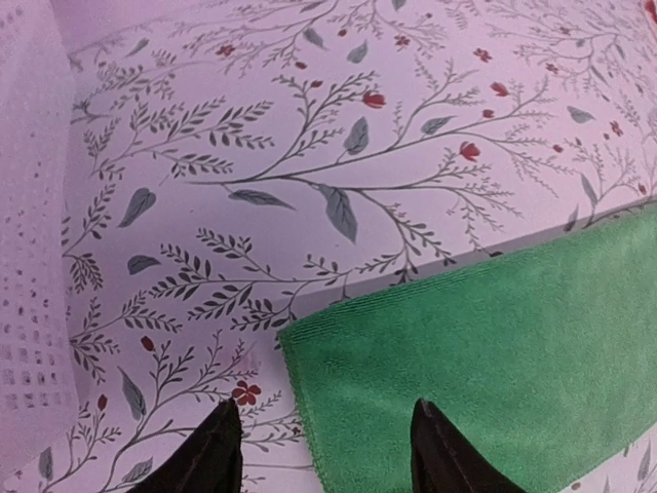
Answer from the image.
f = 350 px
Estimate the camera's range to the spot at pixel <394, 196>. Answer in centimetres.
20.5
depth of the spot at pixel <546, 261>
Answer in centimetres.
18.1
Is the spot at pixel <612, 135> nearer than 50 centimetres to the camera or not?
Yep
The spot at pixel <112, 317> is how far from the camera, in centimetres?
18.1
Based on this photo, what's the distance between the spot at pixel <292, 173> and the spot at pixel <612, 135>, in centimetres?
27.8
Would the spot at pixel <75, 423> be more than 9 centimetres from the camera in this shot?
Yep
